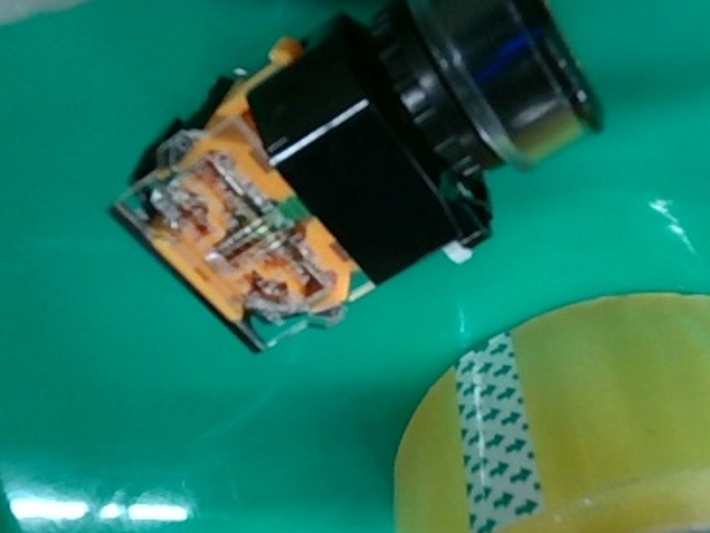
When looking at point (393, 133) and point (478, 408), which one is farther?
point (478, 408)

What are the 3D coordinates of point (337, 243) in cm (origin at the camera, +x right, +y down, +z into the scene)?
(-0.2, -0.3, 11.2)

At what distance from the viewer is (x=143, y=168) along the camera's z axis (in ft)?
0.384

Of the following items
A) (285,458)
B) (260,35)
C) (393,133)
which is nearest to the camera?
(393,133)

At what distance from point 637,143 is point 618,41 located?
0.062 feet

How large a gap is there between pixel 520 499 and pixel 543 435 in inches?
0.50

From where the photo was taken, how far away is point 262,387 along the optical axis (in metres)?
0.162

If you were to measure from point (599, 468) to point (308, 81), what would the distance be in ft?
0.250

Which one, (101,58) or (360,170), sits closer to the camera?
(360,170)

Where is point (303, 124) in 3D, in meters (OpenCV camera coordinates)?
(-0.007, -0.019, 0.103)

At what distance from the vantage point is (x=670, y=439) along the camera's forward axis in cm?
11.8

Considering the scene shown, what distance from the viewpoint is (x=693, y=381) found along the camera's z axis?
0.127 m

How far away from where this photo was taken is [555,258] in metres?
0.143

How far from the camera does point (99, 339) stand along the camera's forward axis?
0.156 metres

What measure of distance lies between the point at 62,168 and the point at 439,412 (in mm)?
84

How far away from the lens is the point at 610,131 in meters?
0.128

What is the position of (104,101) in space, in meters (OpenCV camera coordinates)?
(-0.041, -0.027, 0.129)

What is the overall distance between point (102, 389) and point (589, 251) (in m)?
0.105

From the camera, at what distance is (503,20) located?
94 mm

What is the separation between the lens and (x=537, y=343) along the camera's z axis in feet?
0.477

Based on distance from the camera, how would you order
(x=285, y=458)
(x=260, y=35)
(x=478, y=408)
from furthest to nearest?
(x=285, y=458) → (x=478, y=408) → (x=260, y=35)

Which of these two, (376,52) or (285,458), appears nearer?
(376,52)
